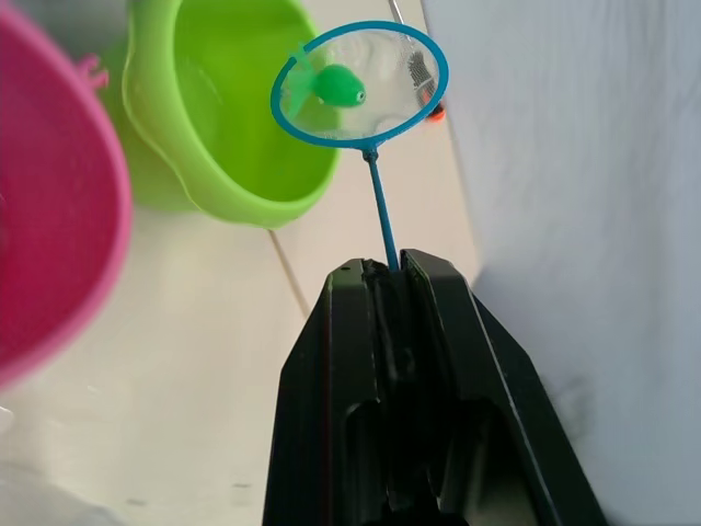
Operator: The green fish at 341,83 is how far from the camera? Report lengths in centimetres.
Robot: 18.3
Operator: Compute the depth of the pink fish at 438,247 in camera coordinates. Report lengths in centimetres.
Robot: Not in view
